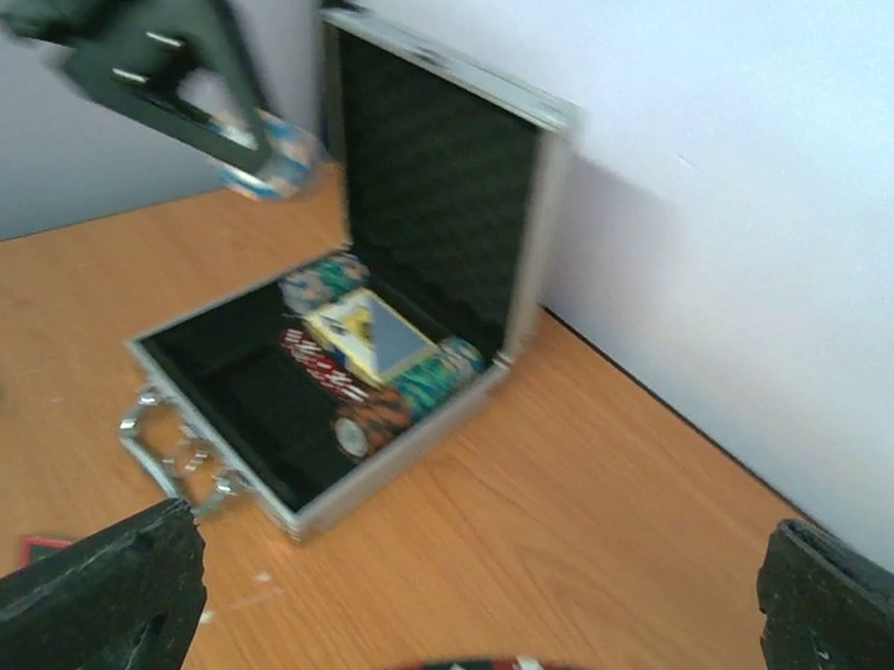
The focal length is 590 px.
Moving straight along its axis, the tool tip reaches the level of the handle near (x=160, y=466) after 23.4 centimeters.
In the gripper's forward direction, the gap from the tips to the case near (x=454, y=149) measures 35.1 centimeters.
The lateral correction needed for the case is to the left.
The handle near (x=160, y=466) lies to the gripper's left.
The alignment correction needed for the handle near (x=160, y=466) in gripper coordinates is 21.9 centimeters left and 18.7 centimeters down.
